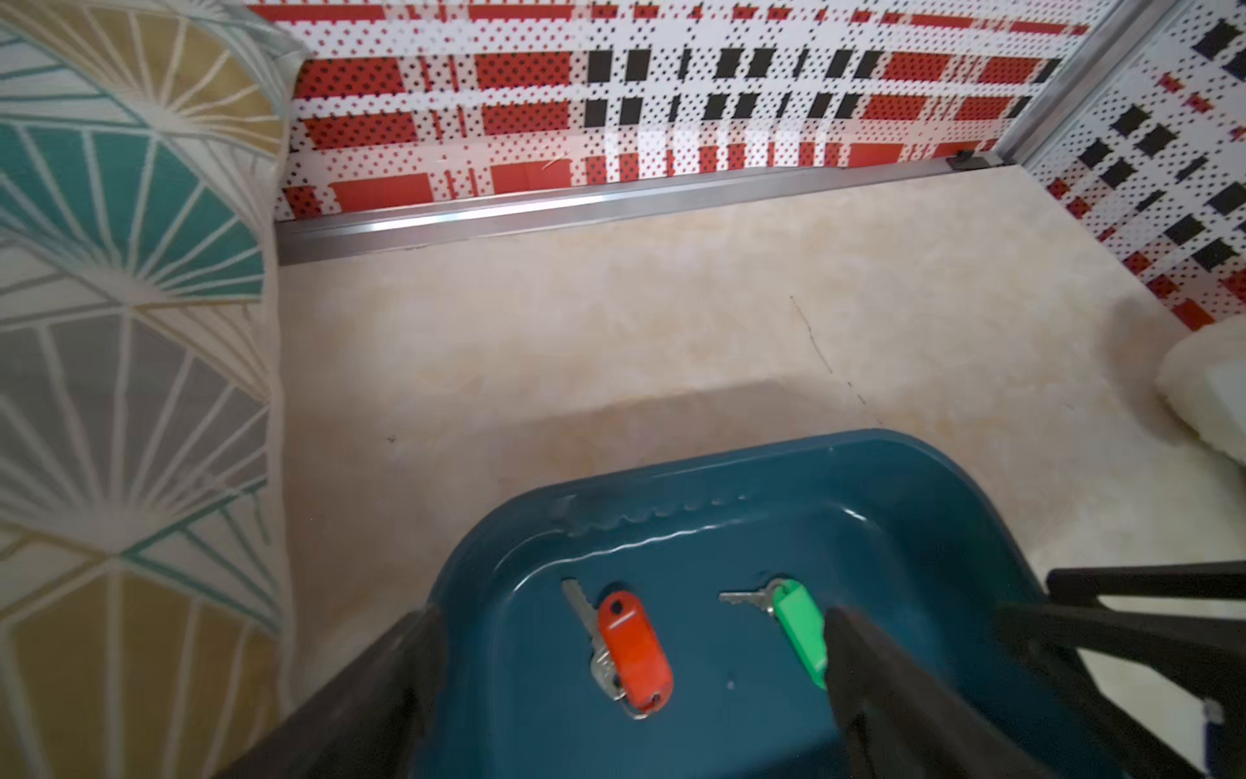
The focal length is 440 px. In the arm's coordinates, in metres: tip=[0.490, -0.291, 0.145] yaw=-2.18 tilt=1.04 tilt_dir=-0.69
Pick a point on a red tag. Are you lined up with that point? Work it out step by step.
Red tag: pixel (634, 657)
Where the gripper would land, going straight down: (591, 657)
Offset right in the image ≈ 0.019 m
Offset up in the image ≈ 0.000 m
Image right, in the arm's axes = (cos(yaw), sin(yaw)) = (cos(-2.18), sin(-2.18)) = (-0.572, -0.820)
Image up, in the arm's axes = (-sin(yaw), cos(yaw)) = (0.820, -0.572)
Move = offset right * image right + offset up * image up = 0.019 * (-0.572, -0.820) + 0.000 * (0.820, -0.572) = (-0.011, -0.016) m
New position = tip + move = (0.490, -0.291) + (-0.011, -0.016) = (0.479, -0.307) m
Length of the move = sqrt((-0.011)^2 + (-0.016)^2) = 0.019 m
Lined up (within 0.02 m)? 0.019 < 0.02, so yes
